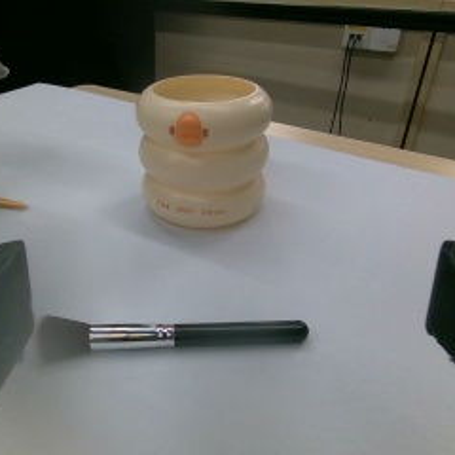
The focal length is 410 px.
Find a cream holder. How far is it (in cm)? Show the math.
Position in the image: (203, 112)
Edges: (137, 112), (270, 112)
Apparent size = 270 − 137 = 133 px
Actual size ≈ 9.5 cm
Distance from the camera = focal length × actual size ÷ apparent size = 410 × 9.5 ÷ 133 = 29.3 cm
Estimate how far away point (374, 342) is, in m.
0.229
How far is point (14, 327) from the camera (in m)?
0.078
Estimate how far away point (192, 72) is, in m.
1.764
